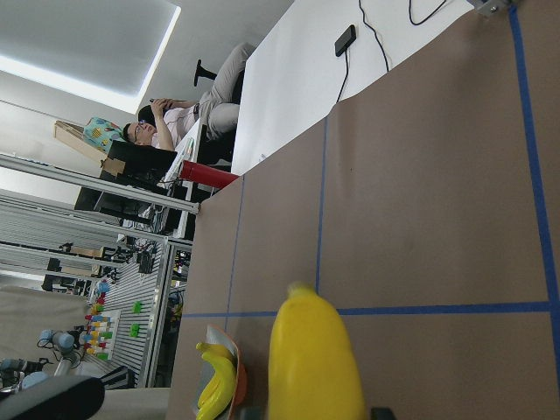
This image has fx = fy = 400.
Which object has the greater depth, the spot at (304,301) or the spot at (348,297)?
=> spot at (348,297)
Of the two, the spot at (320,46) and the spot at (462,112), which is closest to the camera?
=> spot at (462,112)
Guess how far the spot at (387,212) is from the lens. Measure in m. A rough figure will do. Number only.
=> 0.62
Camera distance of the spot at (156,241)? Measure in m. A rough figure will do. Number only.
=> 2.12
